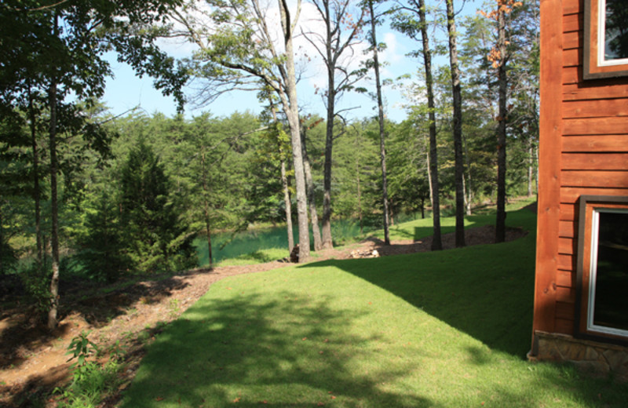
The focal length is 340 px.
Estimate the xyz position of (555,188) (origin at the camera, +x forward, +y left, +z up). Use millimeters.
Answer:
(3852, -2757, 175)

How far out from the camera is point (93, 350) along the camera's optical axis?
6.31 m

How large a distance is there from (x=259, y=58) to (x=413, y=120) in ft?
29.3

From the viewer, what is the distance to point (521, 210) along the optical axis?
68.7 ft

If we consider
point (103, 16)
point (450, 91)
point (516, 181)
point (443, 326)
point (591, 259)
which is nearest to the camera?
point (591, 259)

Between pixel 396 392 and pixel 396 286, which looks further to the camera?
pixel 396 286

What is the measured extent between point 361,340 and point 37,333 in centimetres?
674

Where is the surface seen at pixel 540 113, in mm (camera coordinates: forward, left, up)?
(3855, -2589, 1036)

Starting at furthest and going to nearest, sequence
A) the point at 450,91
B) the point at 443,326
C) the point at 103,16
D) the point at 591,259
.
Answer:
the point at 450,91
the point at 103,16
the point at 443,326
the point at 591,259

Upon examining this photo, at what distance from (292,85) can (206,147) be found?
354 inches

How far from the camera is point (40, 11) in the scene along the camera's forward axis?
5578mm

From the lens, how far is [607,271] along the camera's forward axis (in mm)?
3572

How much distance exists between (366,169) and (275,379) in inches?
1322

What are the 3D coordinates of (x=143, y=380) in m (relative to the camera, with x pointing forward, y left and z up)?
(4.74, 2.40, -2.49)

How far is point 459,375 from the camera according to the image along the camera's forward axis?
13.8ft

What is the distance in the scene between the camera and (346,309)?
674cm

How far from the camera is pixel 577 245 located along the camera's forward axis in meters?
3.73

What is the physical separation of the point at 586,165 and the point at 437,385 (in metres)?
3.02

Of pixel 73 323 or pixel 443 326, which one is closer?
pixel 443 326

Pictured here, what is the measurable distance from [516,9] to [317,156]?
107 feet

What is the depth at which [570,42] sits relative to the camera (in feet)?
12.3

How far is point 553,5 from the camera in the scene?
3824 millimetres

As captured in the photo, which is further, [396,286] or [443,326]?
[396,286]
